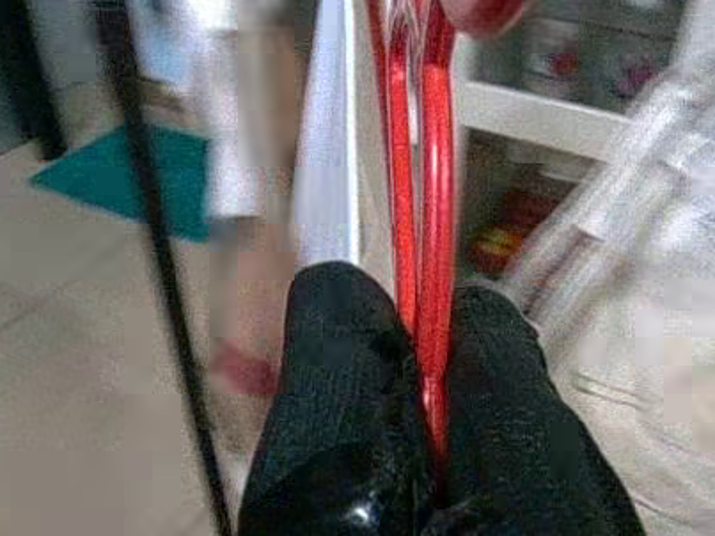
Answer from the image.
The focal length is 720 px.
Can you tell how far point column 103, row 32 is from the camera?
Roughly 451 millimeters from the viewpoint.
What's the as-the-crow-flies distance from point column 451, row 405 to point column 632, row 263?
345 millimeters or so.
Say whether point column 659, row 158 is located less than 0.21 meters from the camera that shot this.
no
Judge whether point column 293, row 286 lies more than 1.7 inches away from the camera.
yes
